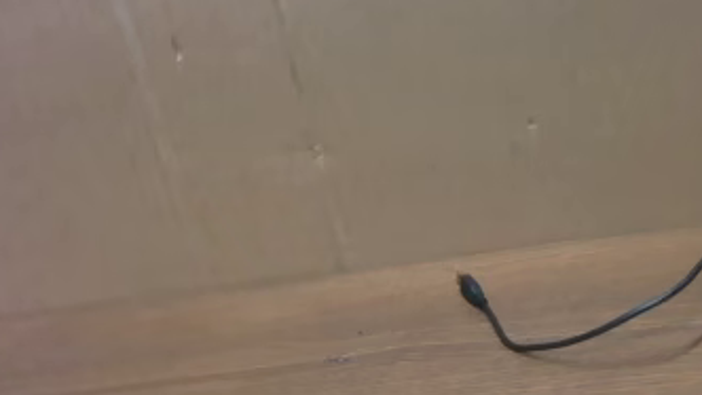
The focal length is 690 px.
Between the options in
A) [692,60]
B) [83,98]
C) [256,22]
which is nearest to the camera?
[692,60]

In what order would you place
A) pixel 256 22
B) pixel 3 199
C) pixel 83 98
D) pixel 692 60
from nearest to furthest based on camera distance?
pixel 692 60
pixel 256 22
pixel 83 98
pixel 3 199

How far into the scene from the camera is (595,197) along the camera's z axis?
0.589 m

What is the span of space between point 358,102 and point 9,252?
399 millimetres

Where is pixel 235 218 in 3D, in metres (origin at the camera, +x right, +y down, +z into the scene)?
(-0.106, 0.022, 0.677)

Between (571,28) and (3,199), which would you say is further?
(3,199)

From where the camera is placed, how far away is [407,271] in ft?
2.078

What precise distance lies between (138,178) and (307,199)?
0.163 m

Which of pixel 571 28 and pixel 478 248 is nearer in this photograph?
pixel 571 28

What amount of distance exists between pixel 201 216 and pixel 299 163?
11.4 cm

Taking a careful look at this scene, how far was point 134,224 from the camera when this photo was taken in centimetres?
70.3

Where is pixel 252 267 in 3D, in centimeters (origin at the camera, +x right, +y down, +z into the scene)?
(-9.3, 7.0, 68.9)

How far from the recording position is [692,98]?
545mm

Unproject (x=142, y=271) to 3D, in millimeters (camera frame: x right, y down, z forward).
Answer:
(-204, 76, 717)

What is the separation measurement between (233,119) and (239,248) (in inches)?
4.93

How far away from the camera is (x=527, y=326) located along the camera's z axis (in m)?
0.486

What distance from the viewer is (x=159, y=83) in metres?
0.651

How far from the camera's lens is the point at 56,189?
2.329 ft

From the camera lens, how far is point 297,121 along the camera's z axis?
63.2cm

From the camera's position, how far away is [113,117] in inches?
26.44

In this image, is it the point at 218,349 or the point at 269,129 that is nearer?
the point at 218,349

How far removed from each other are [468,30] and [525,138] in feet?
0.335

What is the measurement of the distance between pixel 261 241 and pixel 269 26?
0.652ft
